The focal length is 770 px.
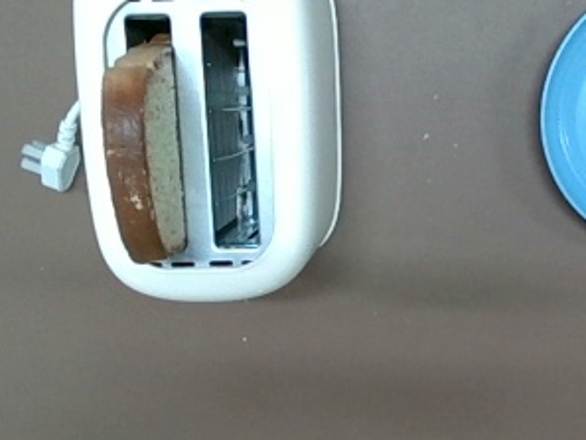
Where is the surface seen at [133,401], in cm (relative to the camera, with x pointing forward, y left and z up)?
(64.0, 12.9, -14.9)

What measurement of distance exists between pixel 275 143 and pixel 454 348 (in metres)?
0.26

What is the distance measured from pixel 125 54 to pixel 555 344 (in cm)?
38.7

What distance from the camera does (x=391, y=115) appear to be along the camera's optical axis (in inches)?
22.60

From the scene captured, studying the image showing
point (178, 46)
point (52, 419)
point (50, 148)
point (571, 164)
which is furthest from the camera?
point (52, 419)

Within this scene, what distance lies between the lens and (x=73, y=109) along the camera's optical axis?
23.03 inches

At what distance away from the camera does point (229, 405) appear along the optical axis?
62.9 centimetres

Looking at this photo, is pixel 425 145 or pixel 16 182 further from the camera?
pixel 16 182

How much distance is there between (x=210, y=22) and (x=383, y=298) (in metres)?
0.26

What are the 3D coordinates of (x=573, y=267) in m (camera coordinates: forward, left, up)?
(0.571, -0.217, -0.037)

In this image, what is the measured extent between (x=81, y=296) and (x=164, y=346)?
0.08 meters

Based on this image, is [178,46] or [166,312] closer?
[178,46]

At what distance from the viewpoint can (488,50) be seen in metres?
0.56

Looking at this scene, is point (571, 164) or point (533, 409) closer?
point (571, 164)

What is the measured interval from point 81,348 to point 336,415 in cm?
21.3

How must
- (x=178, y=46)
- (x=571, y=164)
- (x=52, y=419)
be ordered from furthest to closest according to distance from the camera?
1. (x=52, y=419)
2. (x=571, y=164)
3. (x=178, y=46)

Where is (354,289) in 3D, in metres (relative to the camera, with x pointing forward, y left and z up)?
(0.599, -0.049, -0.054)

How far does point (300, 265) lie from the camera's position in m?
0.45

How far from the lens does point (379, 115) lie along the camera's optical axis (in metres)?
0.57

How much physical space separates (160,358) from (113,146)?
30.5 centimetres

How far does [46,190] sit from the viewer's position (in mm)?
621

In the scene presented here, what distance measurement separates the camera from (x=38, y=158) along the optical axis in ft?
1.96

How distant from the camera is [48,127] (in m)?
0.61
